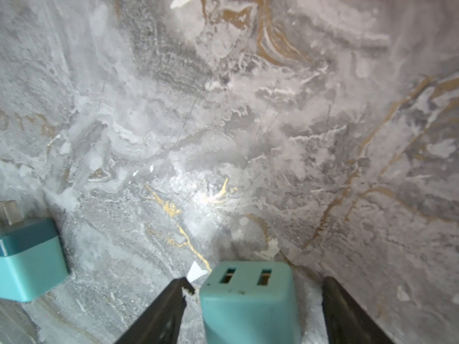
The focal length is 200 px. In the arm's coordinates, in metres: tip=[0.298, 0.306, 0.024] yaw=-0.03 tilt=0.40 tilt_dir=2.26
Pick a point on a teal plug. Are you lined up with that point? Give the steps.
Teal plug: pixel (248, 309)
Where the gripper would land: (258, 291)
Error right in the image ~ 0.001 m
Error up in the image ~ 0.004 m
Image right, in the arm's axes = (cos(yaw), sin(yaw)) = (cos(-0.03), sin(-0.03)) = (1.000, -0.030)
Image up, in the arm's axes = (-sin(yaw), cos(yaw)) = (0.030, 1.000)
Move = error right * image right + error up * image up = 0.001 * (1.000, -0.030) + 0.004 * (0.030, 1.000) = (0.001, 0.004) m
New position = tip + move = (0.298, 0.306) + (0.001, 0.004) = (0.299, 0.310) m
Length of the move = sqrt(0.001**2 + 0.004**2) = 0.004 m
Lined up (within 0.02 m)? 0.004 < 0.02, so yes
